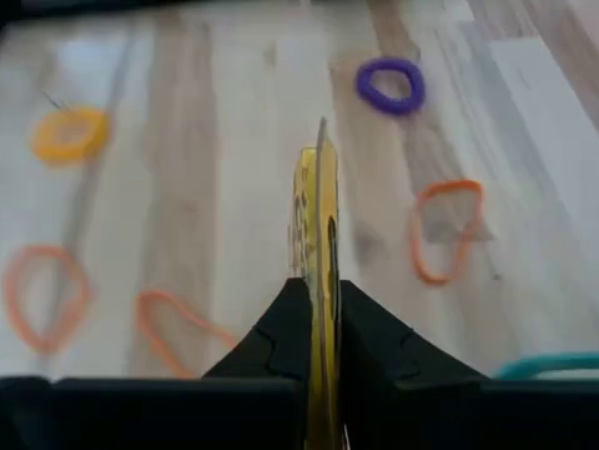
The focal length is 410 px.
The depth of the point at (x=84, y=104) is 13 inches.
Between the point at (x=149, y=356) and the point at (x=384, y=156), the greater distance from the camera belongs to the point at (x=384, y=156).
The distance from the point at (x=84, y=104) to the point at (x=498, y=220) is 13 inches.
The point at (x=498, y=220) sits 10 inches from the camera.
